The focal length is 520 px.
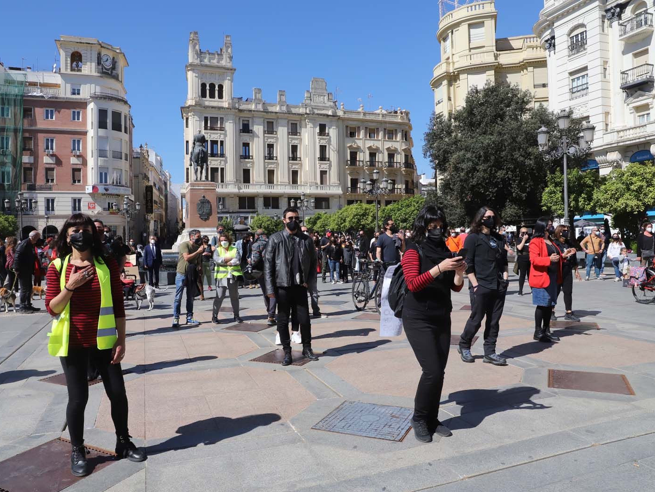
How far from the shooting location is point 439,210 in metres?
4.02

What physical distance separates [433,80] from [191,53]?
89.7ft

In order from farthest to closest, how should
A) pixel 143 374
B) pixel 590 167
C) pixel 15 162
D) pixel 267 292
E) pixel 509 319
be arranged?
pixel 15 162, pixel 590 167, pixel 509 319, pixel 267 292, pixel 143 374

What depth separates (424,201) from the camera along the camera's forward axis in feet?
152

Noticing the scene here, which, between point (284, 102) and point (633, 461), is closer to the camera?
point (633, 461)

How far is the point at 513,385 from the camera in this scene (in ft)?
17.3

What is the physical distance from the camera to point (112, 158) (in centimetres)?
5123

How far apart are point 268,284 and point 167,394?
1.92 meters

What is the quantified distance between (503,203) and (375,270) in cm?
2277

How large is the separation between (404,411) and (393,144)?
2651 inches

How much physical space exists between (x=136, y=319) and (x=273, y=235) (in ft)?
17.0

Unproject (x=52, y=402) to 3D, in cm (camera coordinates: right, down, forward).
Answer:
(-260, 148, 488)

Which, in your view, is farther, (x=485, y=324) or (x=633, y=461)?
(x=485, y=324)

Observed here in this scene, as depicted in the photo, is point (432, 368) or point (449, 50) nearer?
point (432, 368)

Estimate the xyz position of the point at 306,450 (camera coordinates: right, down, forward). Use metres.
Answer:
(-0.15, 1.45, 3.71)

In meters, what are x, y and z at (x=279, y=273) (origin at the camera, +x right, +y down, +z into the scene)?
(-0.59, 0.34, 6.39)

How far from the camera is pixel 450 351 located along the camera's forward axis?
6776mm

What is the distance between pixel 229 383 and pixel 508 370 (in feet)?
10.0

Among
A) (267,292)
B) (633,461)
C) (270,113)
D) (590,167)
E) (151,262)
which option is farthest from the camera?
(270,113)

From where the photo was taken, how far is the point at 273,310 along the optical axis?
9.20 meters

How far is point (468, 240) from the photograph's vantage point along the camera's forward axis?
6.34 metres

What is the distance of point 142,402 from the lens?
4854 mm

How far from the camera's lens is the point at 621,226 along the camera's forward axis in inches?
936
